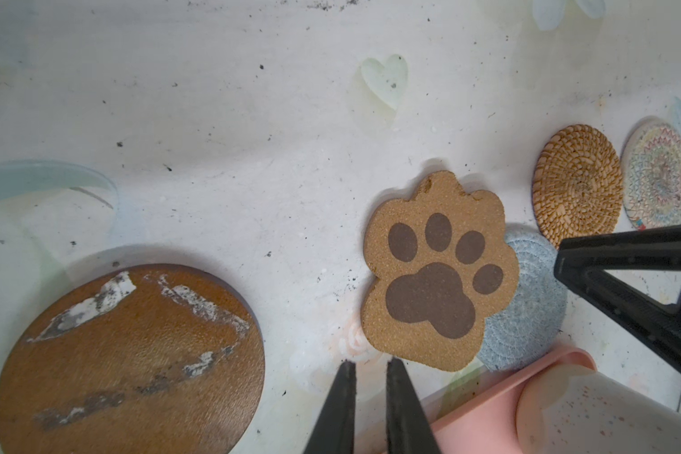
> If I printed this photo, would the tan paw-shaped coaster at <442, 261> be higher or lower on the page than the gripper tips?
Higher.
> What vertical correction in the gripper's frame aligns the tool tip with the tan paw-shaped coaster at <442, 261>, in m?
Down by 0.038 m.
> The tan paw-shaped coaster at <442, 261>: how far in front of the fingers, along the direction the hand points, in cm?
11.2 cm.
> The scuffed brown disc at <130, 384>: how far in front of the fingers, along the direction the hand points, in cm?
3.3 cm.
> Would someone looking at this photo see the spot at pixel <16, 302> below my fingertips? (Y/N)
N.
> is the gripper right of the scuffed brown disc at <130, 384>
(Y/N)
Y.
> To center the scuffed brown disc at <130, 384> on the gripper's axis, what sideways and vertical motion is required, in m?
Left by 0.118 m; down by 0.049 m.
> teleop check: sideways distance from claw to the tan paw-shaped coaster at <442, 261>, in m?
Right by 0.047 m.
